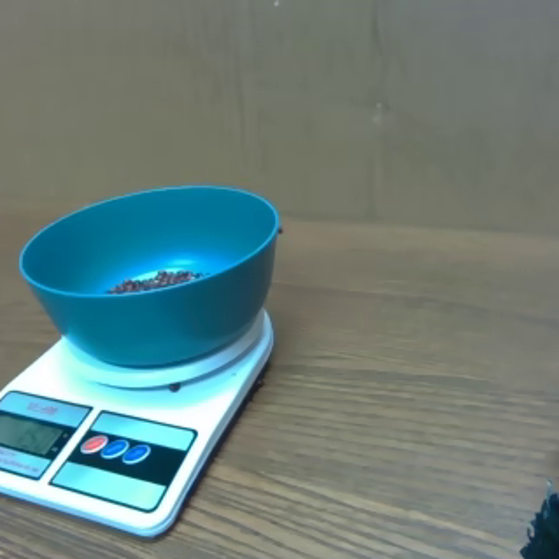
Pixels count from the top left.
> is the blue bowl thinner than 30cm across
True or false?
True.
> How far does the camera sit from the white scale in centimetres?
33.6cm.
